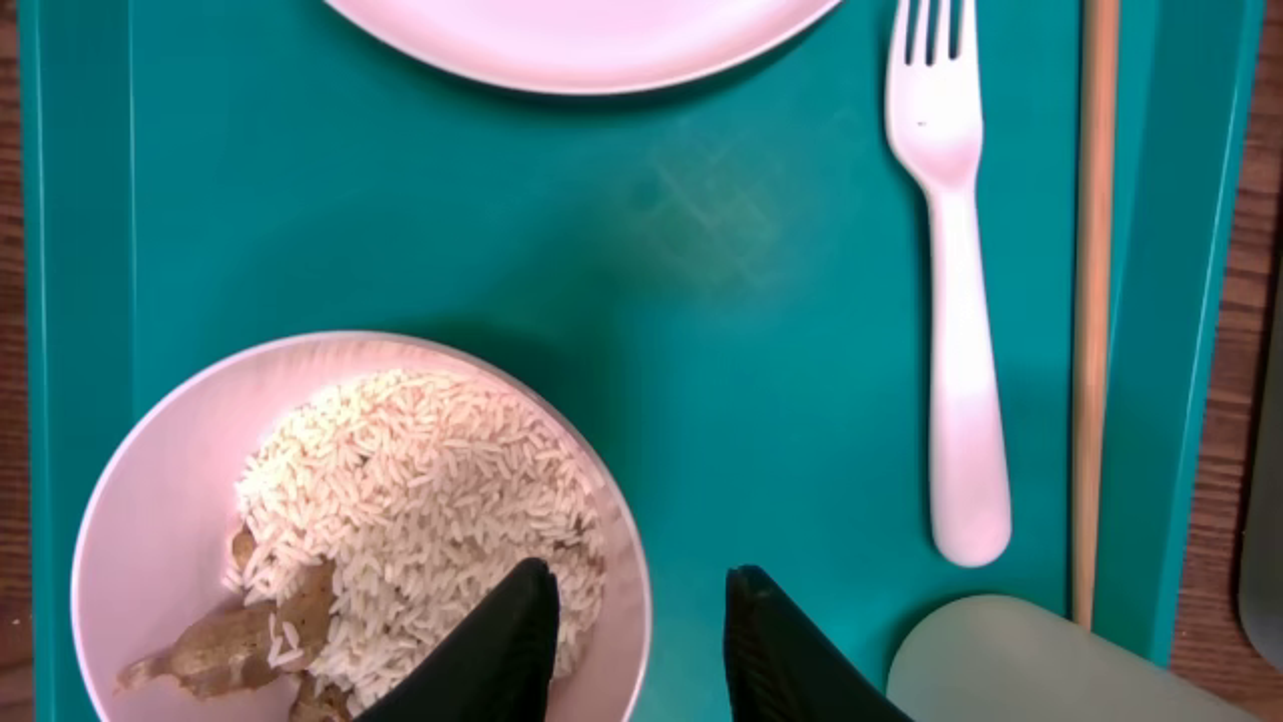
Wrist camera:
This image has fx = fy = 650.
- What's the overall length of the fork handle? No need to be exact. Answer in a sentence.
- The physical length of the fork handle comes to roughly 0.11 metres.
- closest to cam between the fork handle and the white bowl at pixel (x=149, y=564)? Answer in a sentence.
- Looking at the fork handle and the white bowl at pixel (x=149, y=564), the camera sits closer to the white bowl.
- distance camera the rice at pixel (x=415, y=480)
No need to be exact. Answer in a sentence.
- The distance between the lens and the rice at pixel (x=415, y=480) is 0.17 metres.
